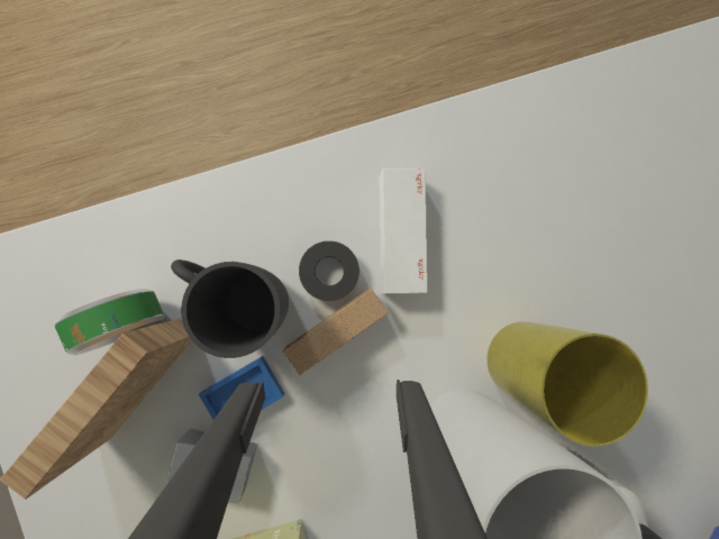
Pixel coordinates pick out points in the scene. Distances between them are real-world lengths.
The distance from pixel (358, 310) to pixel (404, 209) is 119 millimeters.
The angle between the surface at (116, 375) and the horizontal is 0°.
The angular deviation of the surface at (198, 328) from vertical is 1°.
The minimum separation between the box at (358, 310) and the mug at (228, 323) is 21 millimeters.
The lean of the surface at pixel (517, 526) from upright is 1°.
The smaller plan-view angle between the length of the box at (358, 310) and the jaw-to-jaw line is 34°.
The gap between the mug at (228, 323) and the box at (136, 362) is 32 millimeters.
